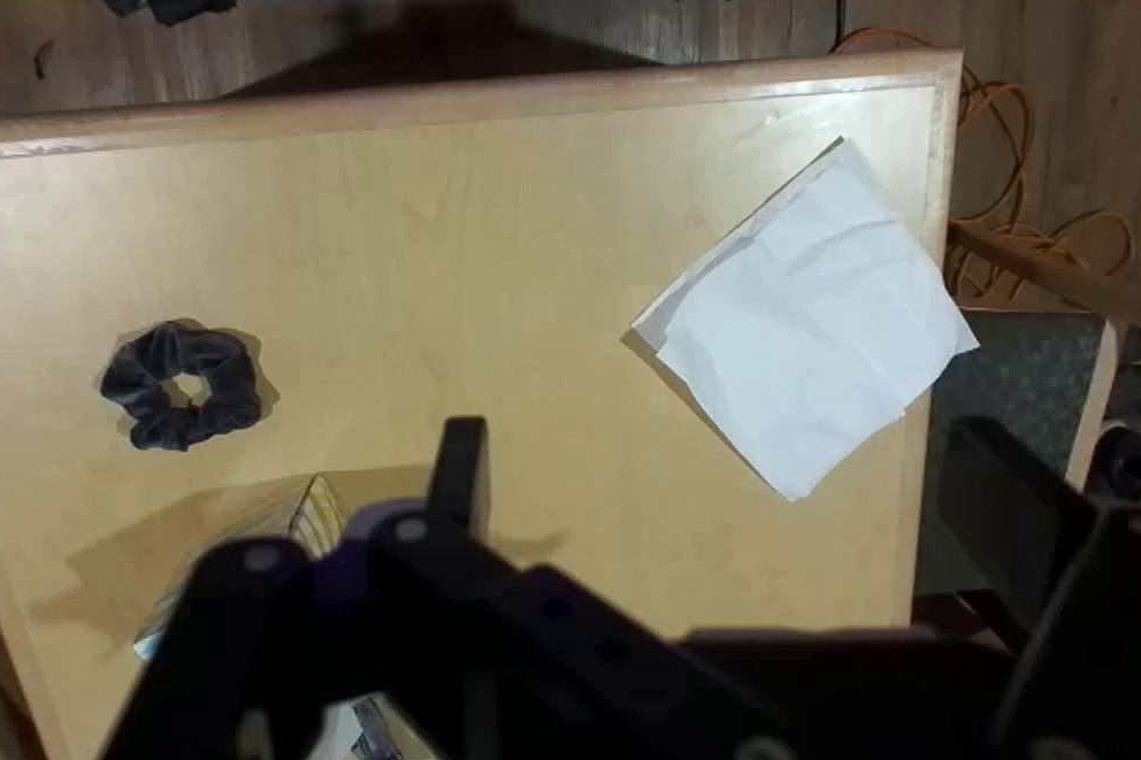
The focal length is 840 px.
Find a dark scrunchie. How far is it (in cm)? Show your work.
Location: (176, 348)
Edge pixels: (122, 405), (250, 358)
Apparent size = √((250 - 122)² + (405 - 358)²) = 136 px
Real size ≈ 9.6 cm
Depth = focal length × real size / apparent size = 840 × 9.6 / 136 = 59.3 cm
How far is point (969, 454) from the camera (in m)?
0.151
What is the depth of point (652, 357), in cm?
63.6
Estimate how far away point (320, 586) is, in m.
0.111
